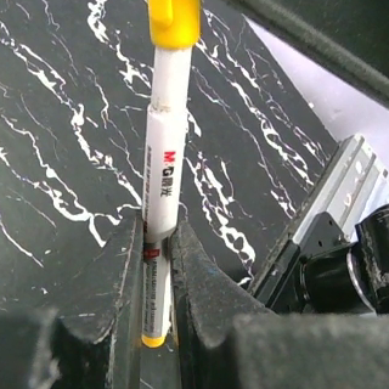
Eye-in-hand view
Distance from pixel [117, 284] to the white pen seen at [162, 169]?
3.9 cm.
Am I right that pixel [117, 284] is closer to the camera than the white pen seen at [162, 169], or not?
Yes.
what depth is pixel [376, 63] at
11.7 cm.
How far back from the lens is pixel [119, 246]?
11.5 cm.
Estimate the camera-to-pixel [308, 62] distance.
63.2 cm.
